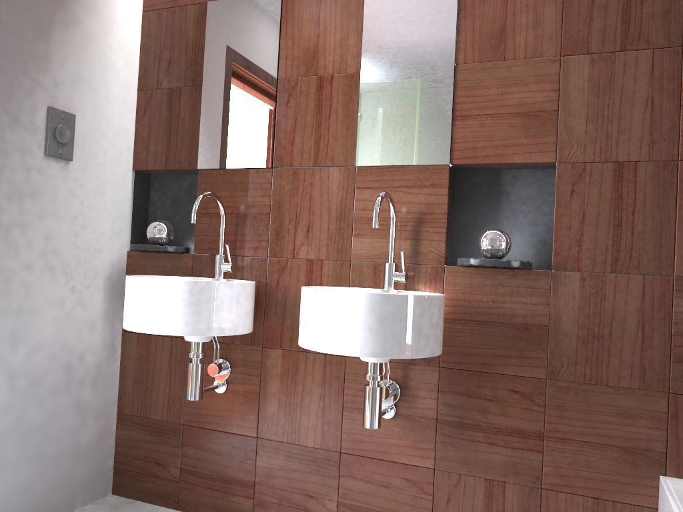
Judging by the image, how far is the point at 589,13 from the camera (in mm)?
1728

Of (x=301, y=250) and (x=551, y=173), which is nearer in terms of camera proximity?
(x=551, y=173)

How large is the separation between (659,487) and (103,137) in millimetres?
2123

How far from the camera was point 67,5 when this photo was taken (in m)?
2.02

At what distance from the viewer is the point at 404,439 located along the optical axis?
188 cm

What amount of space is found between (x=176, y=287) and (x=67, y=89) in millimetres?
850

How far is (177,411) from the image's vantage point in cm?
221

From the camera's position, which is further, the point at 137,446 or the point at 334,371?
the point at 137,446

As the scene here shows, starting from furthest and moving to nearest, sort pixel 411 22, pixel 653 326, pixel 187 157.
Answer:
1. pixel 187 157
2. pixel 411 22
3. pixel 653 326

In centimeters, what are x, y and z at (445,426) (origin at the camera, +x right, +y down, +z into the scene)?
(32, 53, 183)

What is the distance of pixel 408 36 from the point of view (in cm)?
193

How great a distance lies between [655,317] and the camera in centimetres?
163

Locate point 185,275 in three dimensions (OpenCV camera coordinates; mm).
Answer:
(-587, 74, 2221)

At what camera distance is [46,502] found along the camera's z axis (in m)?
2.02

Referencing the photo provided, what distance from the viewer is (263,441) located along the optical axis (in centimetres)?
207

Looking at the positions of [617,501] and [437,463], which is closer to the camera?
[617,501]

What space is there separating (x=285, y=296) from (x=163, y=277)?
17.4 inches

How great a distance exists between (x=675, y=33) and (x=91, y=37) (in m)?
1.89

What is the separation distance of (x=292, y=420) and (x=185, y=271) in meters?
0.69

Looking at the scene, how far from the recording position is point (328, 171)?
202cm

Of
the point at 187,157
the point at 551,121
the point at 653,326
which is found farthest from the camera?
the point at 187,157

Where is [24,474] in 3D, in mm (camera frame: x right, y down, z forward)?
(-1037, 714, 1933)

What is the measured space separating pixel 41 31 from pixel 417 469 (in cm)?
186
